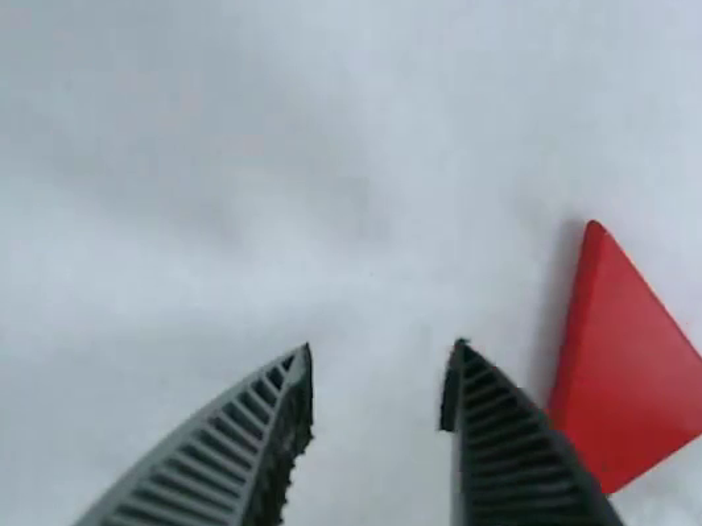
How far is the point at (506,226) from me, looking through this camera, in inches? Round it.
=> 6
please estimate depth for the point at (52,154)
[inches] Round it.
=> 5
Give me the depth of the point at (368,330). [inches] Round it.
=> 6
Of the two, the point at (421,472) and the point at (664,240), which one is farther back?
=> point at (421,472)
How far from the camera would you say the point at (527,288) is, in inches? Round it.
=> 6
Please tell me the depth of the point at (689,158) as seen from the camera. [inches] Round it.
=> 5
